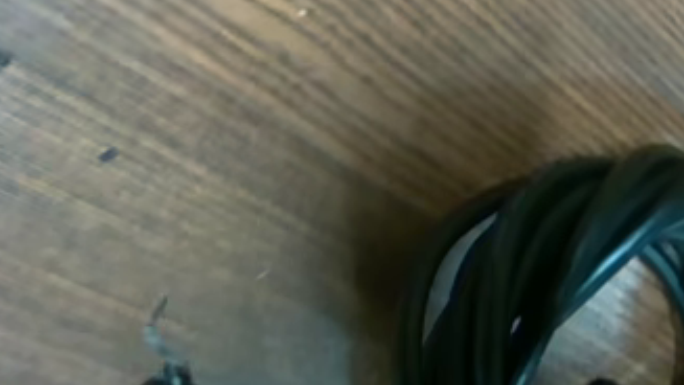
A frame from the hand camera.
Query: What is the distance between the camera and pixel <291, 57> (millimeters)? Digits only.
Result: 124
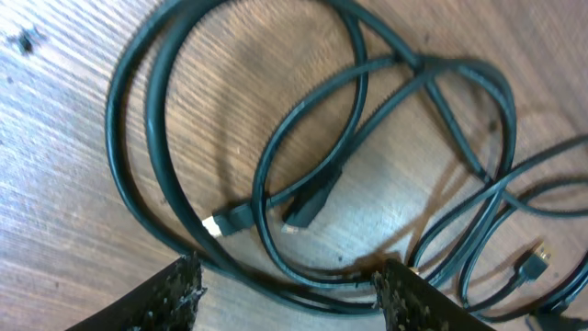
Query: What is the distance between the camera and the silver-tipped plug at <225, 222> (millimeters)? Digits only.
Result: 144
